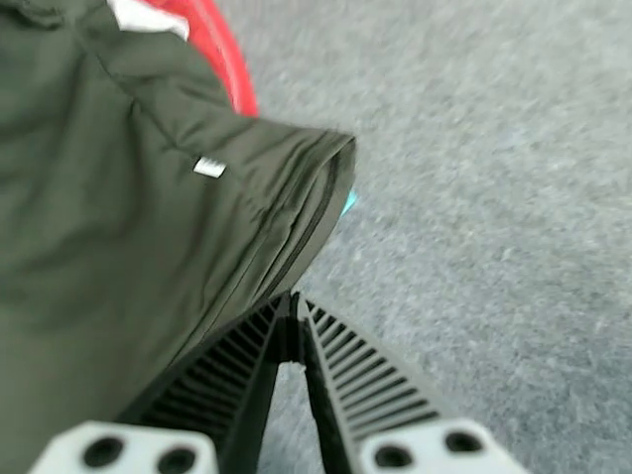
estimated 3D distance, the teal scrap @ [347, 204] to the surface at [199, 450] = 21.3 cm
the teal scrap @ [347, 204] camera range = 27.3 cm
closer one (the surface at [572, 73], the surface at [59, 447]) = the surface at [59, 447]
range the surface at [572, 73] to the surface at [352, 304] = 20.9 cm
depth difference (the surface at [355, 91] farther than the surface at [199, 450]) = 22.8 cm
range to the surface at [352, 304] = 25.4 cm
